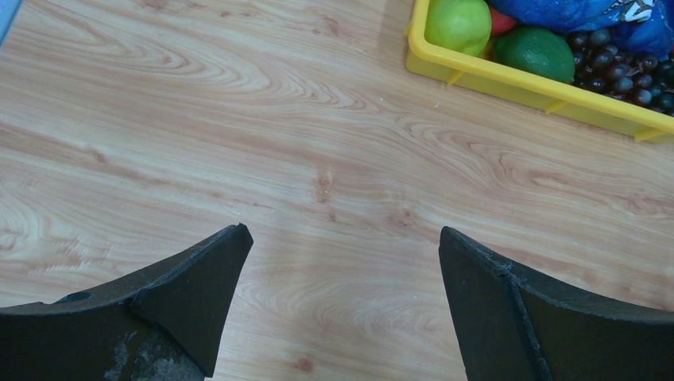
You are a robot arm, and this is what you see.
Q: Can you tell me whether point 594,329 or point 291,244 is closer to the camera?
A: point 594,329
Q: How far back from the lens is point 68,224?
A: about 303 millimetres
Q: Say whether point 206,244 sits closer to the lens than point 464,21 does. True or false?
A: true
Q: Quick sanity check: point 495,144 more than 200 millimetres out from the camera? True or false?
A: true
Q: Please tell me the depth of point 635,261 as seen from the camera.
A: about 397 millimetres
